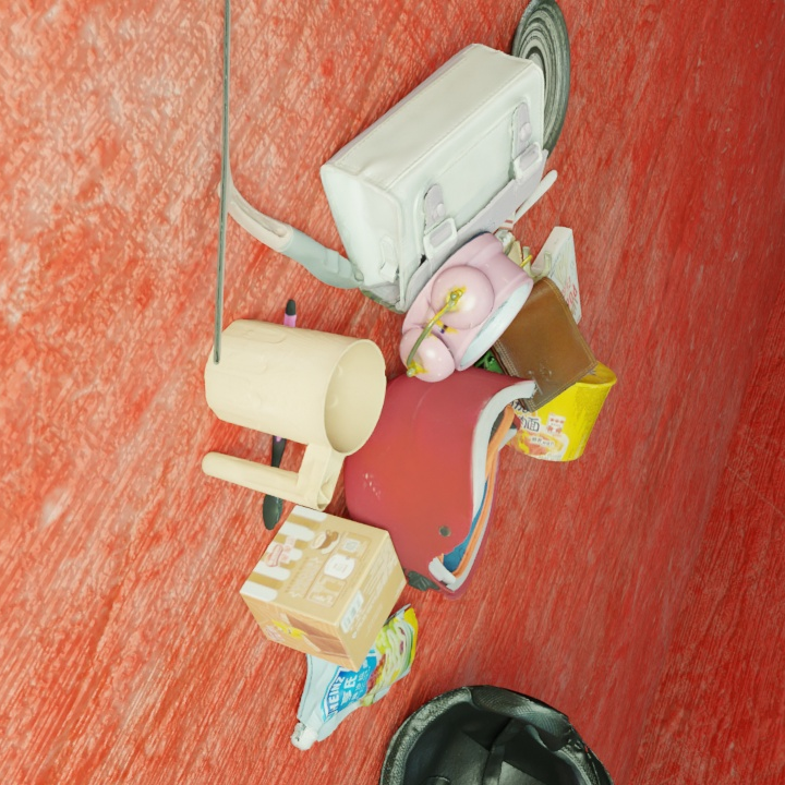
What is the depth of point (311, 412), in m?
0.676
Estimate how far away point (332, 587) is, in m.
0.795
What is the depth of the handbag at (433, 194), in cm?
84.6
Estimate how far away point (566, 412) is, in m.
1.168
